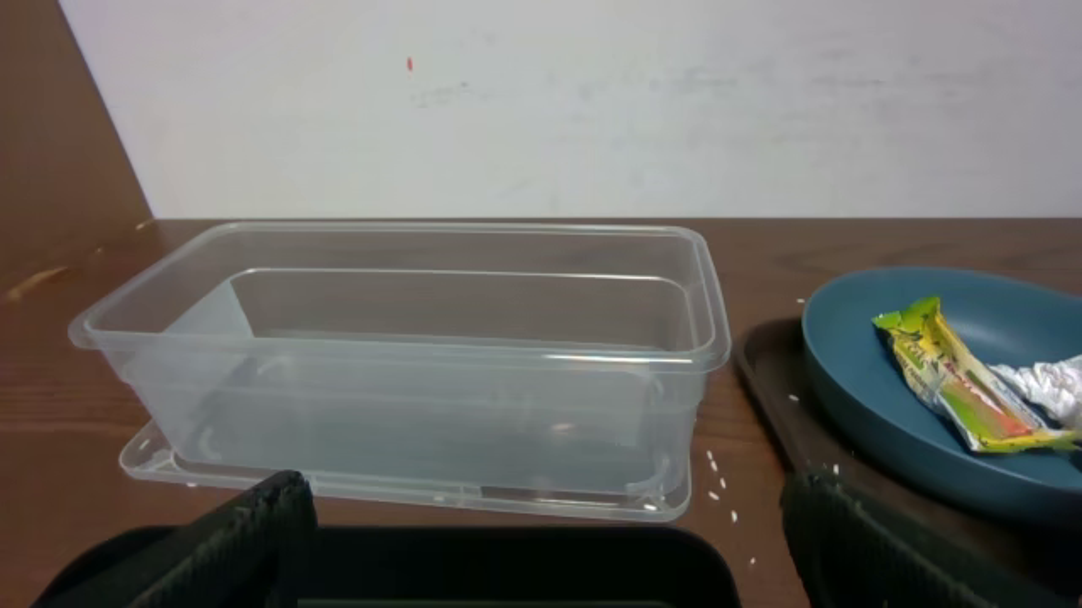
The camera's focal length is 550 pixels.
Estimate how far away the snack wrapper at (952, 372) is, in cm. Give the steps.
Actual size ≈ 11.8 cm
Edges: (891, 313), (1030, 449)
Size in the image = √((1030 - 891)² + (449 - 313)²) = 194 px
Depth = focal length · actual size / size in the image = 550 · 11.8 / 194 = 33.5 cm
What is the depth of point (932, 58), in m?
0.506
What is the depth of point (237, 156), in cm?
60.8
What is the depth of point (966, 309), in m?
0.377
